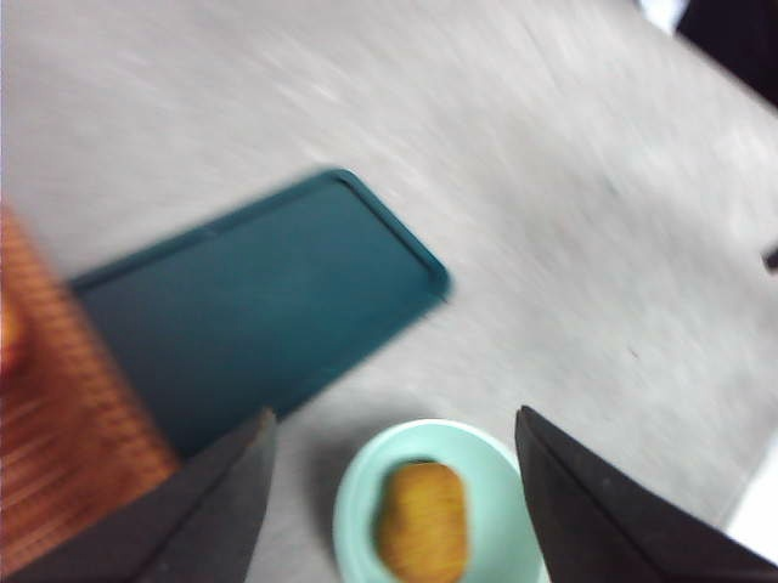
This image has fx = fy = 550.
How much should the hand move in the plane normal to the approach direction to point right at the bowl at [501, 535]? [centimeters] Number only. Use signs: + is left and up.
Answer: [-6.3, -19.0]
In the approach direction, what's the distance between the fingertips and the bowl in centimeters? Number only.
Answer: 16.4
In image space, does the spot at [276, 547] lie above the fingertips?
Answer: no
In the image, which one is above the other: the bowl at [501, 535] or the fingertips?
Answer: the fingertips
